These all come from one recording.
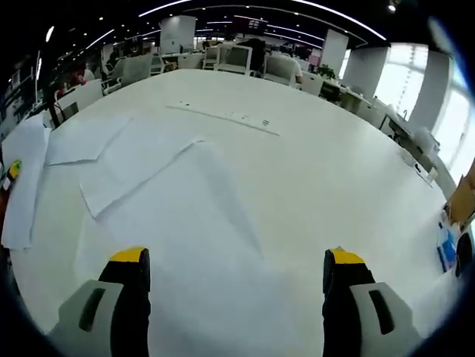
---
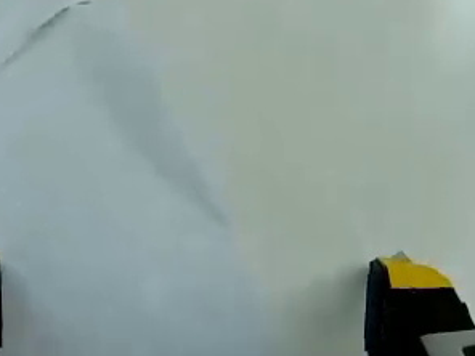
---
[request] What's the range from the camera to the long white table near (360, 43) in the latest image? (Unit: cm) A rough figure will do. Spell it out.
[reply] Twenty-one centimetres
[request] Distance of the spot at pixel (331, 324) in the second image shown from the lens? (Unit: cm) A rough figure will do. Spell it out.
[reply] Twelve centimetres
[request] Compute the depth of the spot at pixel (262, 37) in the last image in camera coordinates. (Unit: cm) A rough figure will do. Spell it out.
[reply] Twenty centimetres
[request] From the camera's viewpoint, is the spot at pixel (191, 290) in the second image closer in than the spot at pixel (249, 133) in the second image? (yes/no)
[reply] Yes
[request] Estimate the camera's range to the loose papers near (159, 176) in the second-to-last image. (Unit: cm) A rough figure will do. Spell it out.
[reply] Nineteen centimetres
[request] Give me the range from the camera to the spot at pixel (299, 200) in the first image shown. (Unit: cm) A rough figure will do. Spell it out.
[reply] Nineteen centimetres
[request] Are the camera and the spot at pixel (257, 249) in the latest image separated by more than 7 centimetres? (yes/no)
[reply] Yes
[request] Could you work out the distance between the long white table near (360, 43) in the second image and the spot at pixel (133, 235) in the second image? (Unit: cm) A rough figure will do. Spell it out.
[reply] Nineteen centimetres
